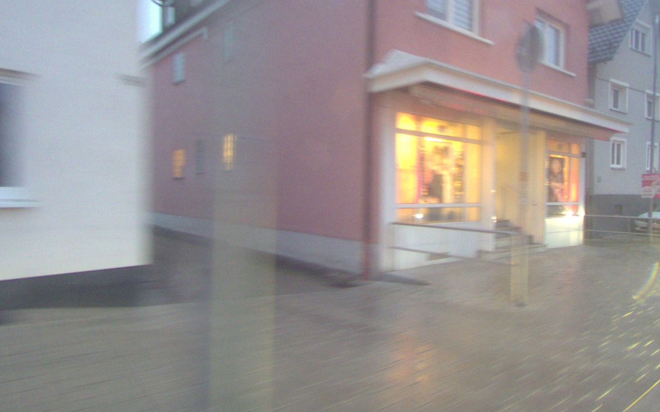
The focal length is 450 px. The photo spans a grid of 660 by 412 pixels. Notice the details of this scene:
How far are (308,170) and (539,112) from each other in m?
5.26

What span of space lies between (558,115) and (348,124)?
557 cm

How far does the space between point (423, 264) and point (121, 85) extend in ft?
19.7

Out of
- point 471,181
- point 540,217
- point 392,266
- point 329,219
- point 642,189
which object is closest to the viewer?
point 392,266

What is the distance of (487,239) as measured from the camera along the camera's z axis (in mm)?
10015

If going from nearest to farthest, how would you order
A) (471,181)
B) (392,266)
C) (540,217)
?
(392,266) < (471,181) < (540,217)

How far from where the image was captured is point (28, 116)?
453 centimetres

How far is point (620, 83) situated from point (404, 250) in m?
16.5

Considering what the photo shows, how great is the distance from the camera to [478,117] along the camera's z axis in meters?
9.85

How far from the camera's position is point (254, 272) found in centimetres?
846

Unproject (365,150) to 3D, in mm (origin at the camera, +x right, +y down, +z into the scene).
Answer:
(665, -1009, 8524)

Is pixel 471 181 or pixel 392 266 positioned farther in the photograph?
pixel 471 181

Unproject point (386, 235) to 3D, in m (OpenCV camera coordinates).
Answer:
(1.03, 0.51, 8.19)

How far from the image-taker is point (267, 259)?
1048cm

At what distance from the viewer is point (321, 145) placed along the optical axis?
955cm

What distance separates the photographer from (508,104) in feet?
30.2

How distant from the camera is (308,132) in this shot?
9928 mm

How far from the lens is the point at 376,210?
8.33m

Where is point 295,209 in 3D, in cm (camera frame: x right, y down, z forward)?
(-78, 8, 1033)

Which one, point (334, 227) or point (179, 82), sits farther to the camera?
point (334, 227)

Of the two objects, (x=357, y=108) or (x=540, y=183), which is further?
(x=540, y=183)

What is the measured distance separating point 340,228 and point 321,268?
0.90 meters

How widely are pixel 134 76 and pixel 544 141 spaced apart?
32.5ft
